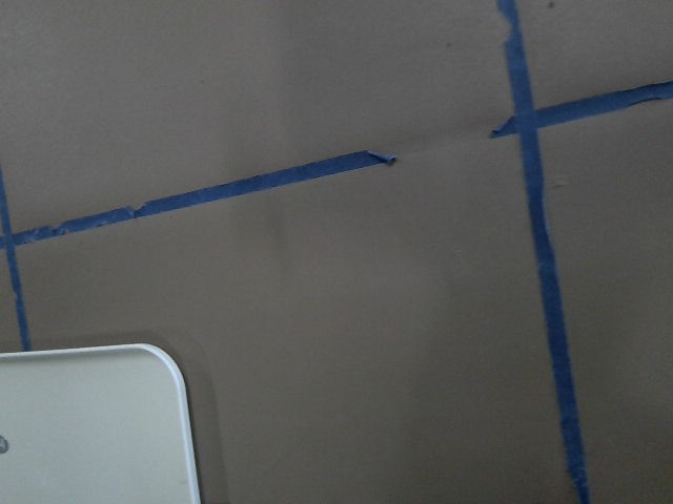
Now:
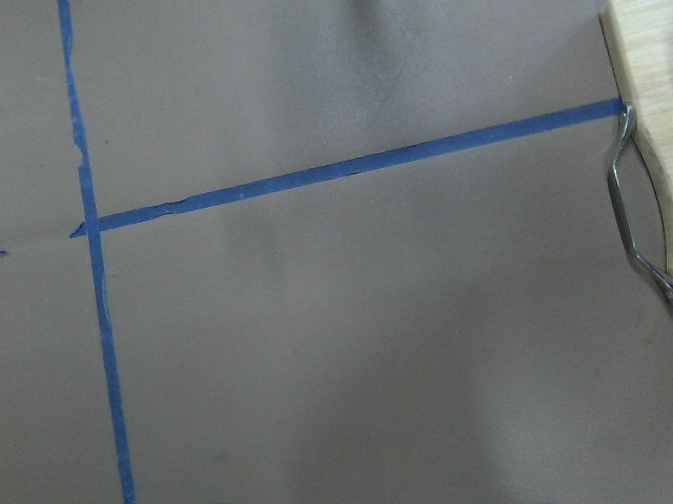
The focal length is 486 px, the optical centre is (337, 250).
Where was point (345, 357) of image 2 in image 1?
out of view
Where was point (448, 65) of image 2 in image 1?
out of view
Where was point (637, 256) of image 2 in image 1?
out of view
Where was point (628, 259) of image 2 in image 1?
out of view
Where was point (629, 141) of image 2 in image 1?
out of view
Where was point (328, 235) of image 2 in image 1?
out of view
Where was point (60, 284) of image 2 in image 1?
[476, 197]
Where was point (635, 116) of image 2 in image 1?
out of view
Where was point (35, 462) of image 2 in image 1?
[439, 412]
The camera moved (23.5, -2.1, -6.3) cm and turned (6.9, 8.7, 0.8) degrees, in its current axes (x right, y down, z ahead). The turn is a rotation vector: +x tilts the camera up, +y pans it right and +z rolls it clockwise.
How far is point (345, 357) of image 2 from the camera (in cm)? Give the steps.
In image 1: out of view, so can't triangulate
Depth by eye ≈ 30.9 cm
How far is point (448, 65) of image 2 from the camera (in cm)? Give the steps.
In image 1: out of view, so can't triangulate
Depth by eye ≈ 30.7 cm
